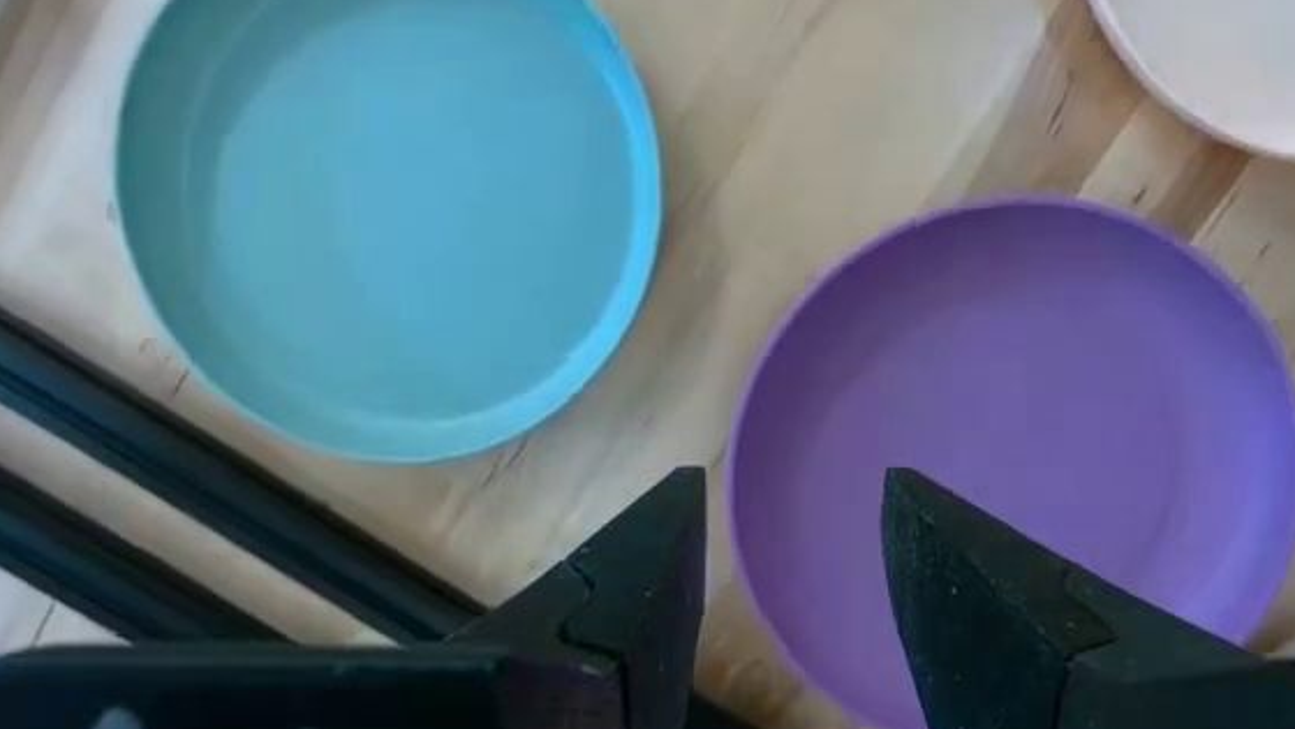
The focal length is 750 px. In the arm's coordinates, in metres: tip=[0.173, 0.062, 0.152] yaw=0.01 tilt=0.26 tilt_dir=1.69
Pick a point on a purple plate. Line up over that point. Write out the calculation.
Purple plate: at (1032, 355)
Where the gripper would land: (780, 391)
Offset right in the image ≈ 0.092 m
Offset up in the image ≈ 0.011 m
Image right, in the arm's axes = (cos(yaw), sin(yaw)) = (cos(0.01), sin(0.01)) = (1.000, 0.010)
Image up, in the arm's axes = (-sin(yaw), cos(yaw)) = (-0.010, 1.000)
Move = offset right × image right + offset up × image up = 0.092 × (1.000, 0.010) + 0.011 × (-0.010, 1.000) = (0.092, 0.012) m
Goal = tip + move = (0.173, 0.062) + (0.092, 0.012) = (0.265, 0.074) m
Length of the move = √(0.092² + 0.012²) = 0.093 m
Lined up already (within 0.02 m)? 0.093 ≥ 0.02, so no
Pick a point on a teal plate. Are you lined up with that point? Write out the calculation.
Teal plate: at (389, 149)
Where the gripper would land: (780, 391)
Offset right in the image ≈ -0.138 m
Offset up in the image ≈ 0.086 m
Image right, in the arm's axes = (cos(yaw), sin(yaw)) = (cos(0.01), sin(0.01)) = (1.000, 0.010)
Image up, in the arm's axes = (-sin(yaw), cos(yaw)) = (-0.010, 1.000)
Move = offset right × image right + offset up × image up = -0.138 × (1.000, 0.010) + 0.086 × (-0.010, 1.000) = (-0.139, 0.085) m
Goal = tip + move = (0.173, 0.062) + (-0.139, 0.085) = (0.034, 0.147) m
Length of the move = √((-0.139)² + 0.085²) = 0.163 m
Lined up (within 0.02 m)? 0.163 ≥ 0.02, so no
